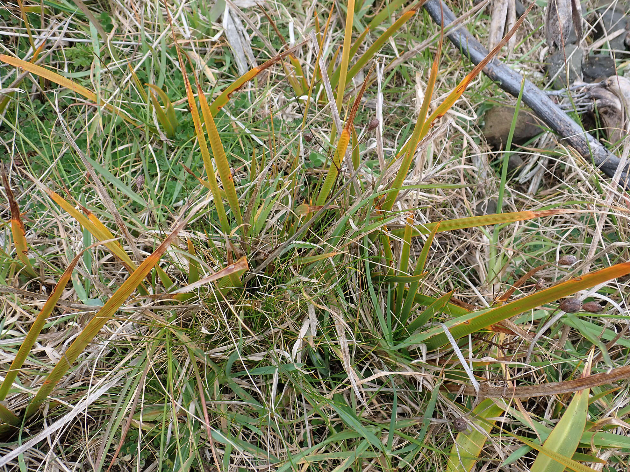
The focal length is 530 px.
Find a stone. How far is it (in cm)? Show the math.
Location: (504, 124)
Endpoints: (483, 126), (544, 128)
Span in pixels = √((544 - 483)² + (128 - 126)²) = 61 px
Real span ≈ 4.9 cm
Depth = focal length × real span / span in pixels = 530 × 4.9 / 61 = 42.6 cm
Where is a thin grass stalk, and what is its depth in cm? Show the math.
Location: (506, 155)
Endpoints: (489, 281), (523, 75)
Span in pixels = √((523 - 489)² + (281 - 75)²) = 209 px
Real span ≈ 14.7 cm
Depth = focal length × real span / span in pixels = 530 × 14.7 / 209 = 37.3 cm
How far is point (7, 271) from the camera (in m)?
0.339
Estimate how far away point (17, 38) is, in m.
0.403
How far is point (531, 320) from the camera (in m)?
0.353
